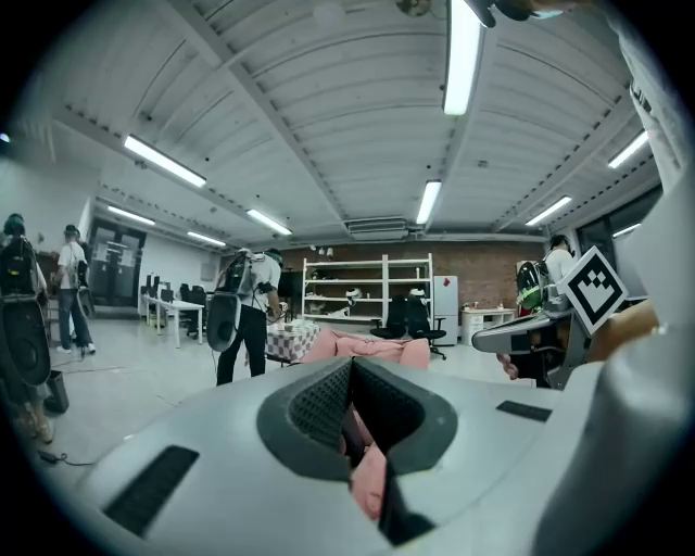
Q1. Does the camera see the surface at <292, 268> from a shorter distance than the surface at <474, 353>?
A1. No.

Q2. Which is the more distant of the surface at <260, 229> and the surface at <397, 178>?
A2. The surface at <260, 229>.

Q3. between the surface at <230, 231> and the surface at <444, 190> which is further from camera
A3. The surface at <230, 231>.

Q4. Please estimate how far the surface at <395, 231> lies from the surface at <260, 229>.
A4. 11.9 feet.

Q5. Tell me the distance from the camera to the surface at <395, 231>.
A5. 12.1 feet.

